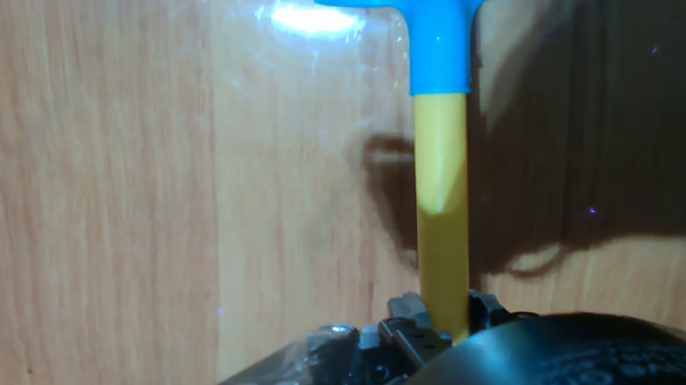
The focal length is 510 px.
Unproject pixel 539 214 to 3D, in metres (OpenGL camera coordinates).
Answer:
(0.095, -0.011, -0.248)

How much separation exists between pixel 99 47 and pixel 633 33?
9.29 inches

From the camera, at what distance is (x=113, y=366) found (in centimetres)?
31.8

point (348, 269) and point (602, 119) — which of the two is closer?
point (602, 119)

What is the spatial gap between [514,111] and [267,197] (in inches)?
4.96

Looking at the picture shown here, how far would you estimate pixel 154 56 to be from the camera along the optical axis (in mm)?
242

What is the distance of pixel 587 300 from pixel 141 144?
0.238m

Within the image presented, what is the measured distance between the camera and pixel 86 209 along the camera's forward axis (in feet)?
0.911

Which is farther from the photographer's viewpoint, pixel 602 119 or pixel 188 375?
pixel 188 375

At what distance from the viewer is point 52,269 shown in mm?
295

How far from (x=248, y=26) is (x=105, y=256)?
15.2 cm

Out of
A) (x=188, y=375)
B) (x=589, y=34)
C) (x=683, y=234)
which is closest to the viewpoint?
(x=589, y=34)

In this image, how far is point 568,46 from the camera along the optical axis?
219 mm

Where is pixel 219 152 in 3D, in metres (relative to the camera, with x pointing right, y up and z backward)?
(-0.061, 0.020, -0.256)

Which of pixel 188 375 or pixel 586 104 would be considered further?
pixel 188 375

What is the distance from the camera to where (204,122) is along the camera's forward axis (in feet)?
0.824

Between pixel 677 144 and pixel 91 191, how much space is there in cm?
28.5

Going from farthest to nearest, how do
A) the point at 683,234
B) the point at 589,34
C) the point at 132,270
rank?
the point at 132,270
the point at 683,234
the point at 589,34

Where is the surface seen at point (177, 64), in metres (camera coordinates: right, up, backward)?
(-0.077, 0.060, -0.242)

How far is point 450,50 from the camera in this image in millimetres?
179

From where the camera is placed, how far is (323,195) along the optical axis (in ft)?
0.848

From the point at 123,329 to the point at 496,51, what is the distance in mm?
255

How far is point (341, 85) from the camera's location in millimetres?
237
